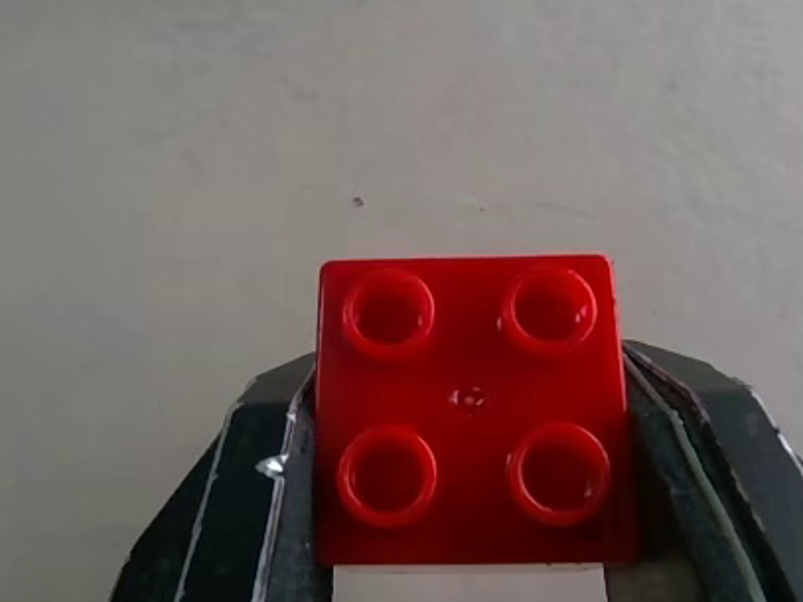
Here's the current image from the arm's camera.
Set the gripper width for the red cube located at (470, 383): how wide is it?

I'd say 3.1cm.

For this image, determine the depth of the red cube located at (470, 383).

Approximately 7.8cm.

